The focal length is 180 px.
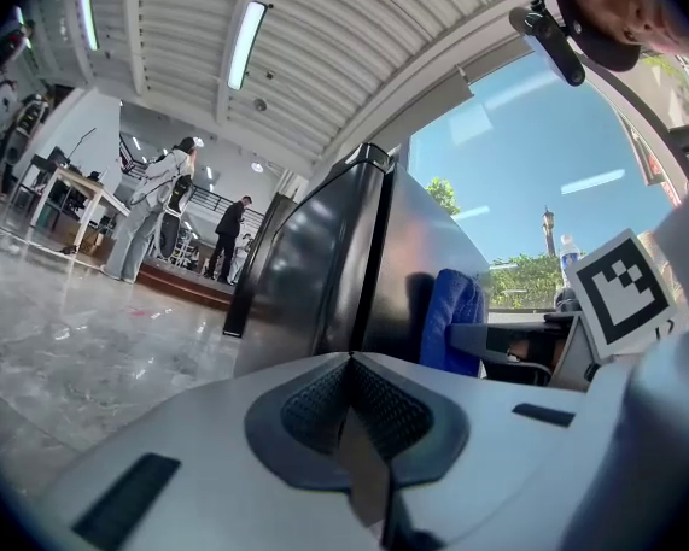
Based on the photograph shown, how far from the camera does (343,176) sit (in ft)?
0.580

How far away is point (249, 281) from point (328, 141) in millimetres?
2822

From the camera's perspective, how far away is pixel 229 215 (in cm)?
273.0

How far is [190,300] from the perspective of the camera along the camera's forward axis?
5.730 ft

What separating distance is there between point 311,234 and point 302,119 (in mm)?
3305

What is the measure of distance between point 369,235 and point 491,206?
1.300m

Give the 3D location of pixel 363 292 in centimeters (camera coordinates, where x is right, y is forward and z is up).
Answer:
(1.6, 14.8, -1.4)

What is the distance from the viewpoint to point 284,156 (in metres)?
2.980

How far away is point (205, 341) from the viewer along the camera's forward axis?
80.0cm

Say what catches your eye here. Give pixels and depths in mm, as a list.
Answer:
- cloth [450,317]: 174 mm

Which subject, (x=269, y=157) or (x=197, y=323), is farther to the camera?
(x=269, y=157)

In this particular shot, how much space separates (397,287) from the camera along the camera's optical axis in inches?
6.40

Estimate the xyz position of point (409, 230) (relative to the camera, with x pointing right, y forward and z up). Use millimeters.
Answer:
(67, 178, 46)

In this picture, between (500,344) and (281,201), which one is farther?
(281,201)

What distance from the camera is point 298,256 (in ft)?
0.669

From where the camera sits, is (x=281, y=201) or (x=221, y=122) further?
(x=221, y=122)

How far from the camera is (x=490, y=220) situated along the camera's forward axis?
3.077ft

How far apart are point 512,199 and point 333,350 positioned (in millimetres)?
1392
